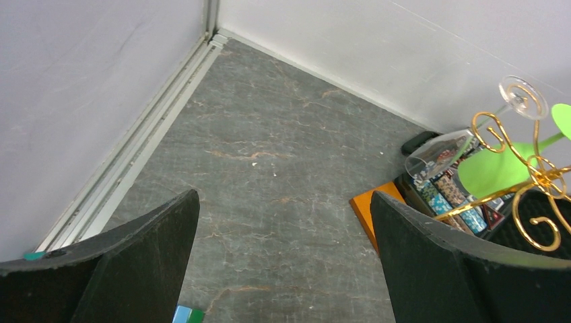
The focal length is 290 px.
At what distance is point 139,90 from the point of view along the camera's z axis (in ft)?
1.87

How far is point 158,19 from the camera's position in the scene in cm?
52.7

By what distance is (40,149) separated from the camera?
383 millimetres

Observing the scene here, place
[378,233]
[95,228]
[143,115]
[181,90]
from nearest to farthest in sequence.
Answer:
[378,233] < [95,228] < [143,115] < [181,90]

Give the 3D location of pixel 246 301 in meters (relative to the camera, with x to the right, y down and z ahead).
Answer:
(-0.071, 0.229, 0.478)

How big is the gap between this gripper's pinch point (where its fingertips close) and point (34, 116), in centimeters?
37.4

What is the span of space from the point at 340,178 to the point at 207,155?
289 millimetres

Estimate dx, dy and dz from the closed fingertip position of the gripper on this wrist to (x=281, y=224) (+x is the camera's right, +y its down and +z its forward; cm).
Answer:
(-1.4, 10.0, 40.8)

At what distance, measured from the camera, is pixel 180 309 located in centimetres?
41.7

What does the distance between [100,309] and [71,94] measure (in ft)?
1.41

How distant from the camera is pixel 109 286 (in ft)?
0.24

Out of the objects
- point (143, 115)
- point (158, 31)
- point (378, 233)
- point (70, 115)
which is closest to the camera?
point (378, 233)

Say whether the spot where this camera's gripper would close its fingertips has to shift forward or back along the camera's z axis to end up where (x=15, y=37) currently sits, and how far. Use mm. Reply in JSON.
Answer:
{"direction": "forward", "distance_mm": 136}

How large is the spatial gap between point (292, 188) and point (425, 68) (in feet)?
1.46

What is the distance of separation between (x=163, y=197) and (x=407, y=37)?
61.8cm

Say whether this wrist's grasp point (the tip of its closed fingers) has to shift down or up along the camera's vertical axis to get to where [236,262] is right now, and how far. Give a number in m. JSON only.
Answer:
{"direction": "down", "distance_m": 0.154}

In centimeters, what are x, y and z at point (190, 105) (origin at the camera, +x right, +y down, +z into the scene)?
(-21.2, -12.1, 61.7)

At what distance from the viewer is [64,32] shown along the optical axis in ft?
1.11

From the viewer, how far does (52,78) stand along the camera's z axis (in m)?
0.35

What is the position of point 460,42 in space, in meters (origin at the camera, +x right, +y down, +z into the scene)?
(0.376, -0.264, 0.636)

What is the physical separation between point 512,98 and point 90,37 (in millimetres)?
553

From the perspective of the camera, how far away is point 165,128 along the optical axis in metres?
0.57

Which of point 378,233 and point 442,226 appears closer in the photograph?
point 442,226

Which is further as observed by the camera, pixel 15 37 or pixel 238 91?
pixel 238 91

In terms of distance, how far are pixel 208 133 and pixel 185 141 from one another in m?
0.05

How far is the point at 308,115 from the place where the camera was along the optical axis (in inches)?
27.67

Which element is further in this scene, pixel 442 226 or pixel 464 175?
pixel 464 175
